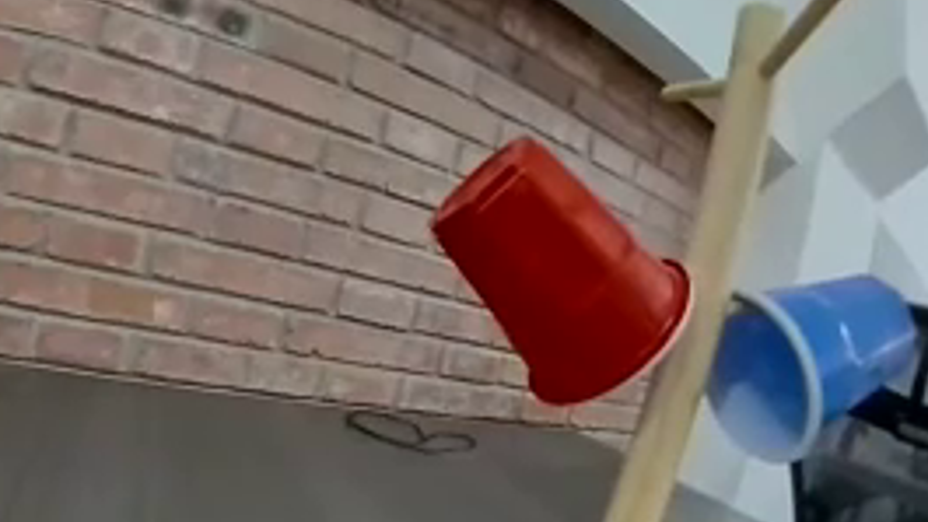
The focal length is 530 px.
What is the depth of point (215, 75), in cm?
56.1
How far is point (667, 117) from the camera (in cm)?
95.7
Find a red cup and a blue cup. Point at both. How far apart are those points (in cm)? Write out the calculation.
Red cup: pixel (586, 310), depth ≈ 16.3 cm
Blue cup: pixel (807, 359), depth ≈ 16.2 cm
Gap across the image ≈ 8.1 cm
Depth gap = 16.3 − 16.2 = 0.1 cm
Distance = √(gap across the image² + depth gap²) = √(8.1² + 0.1²) = 8.1 cm
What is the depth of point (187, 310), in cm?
60.0
